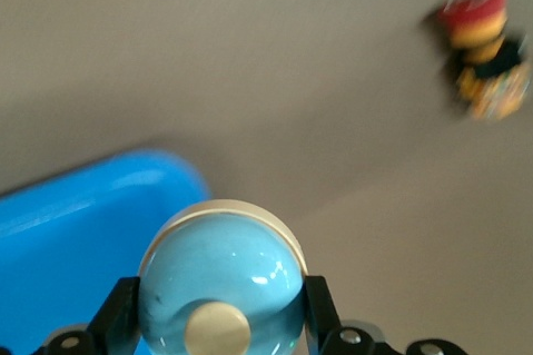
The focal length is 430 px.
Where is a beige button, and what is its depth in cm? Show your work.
Pixel: (218, 334)
Endpoints: (184, 334), (249, 334)
Span in the image = 249 − 184 = 65 px
Actual span ≈ 1.9 cm
Depth = focal length × actual span ÷ span in the image = 430 × 1.9 ÷ 65 = 12.6 cm
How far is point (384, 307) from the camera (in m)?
0.32
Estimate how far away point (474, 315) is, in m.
0.34
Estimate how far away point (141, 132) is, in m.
0.26
